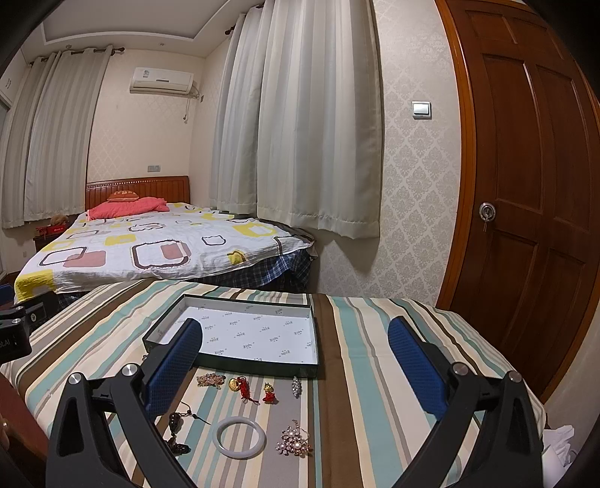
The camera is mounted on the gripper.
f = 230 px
### the depth at the spot at pixel (301, 188)? In feet, please.
4 ft

### Are the camera and the spot at pixel (393, 176) less than 1 ft apart?
No

### Compute the depth of the spot at pixel (474, 367) in camera coordinates. In feet, please.
1 ft

### depth from camera for the spot at pixel (112, 208)
In feet, please.
6 ft

### Tell me the distance from the camera to the spot at pixel (214, 101). In feet, please.
7 ft

### Roughly how far is the spot at pixel (393, 176) from the spot at pixel (338, 292) in the actual scene? In feet, please.
2 ft

### What is the Euclidean distance between the spot at pixel (301, 188) and the spot at pixel (474, 367)? In feet, please.
3 ft

